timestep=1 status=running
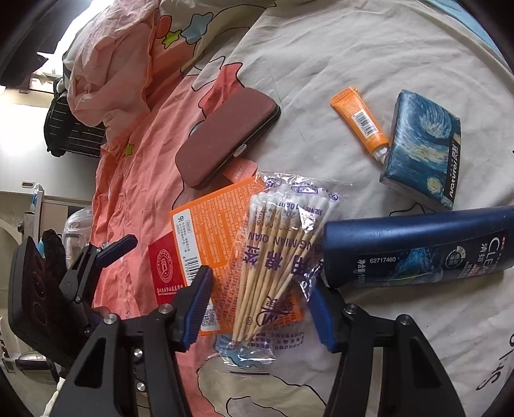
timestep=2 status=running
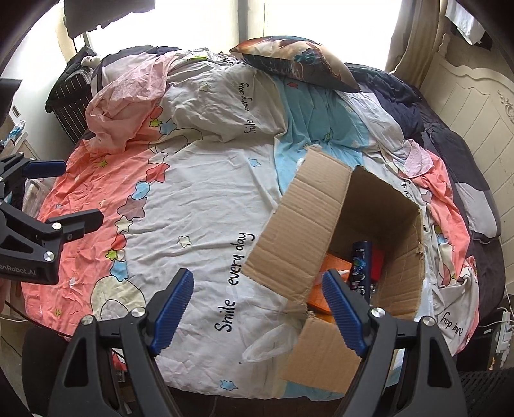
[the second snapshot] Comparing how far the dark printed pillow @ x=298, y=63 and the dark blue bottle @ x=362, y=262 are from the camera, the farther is the dark printed pillow.
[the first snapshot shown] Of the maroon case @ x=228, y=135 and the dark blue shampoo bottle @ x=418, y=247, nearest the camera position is the dark blue shampoo bottle.
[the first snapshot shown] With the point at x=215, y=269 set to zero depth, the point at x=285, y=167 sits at 2.0 cm.
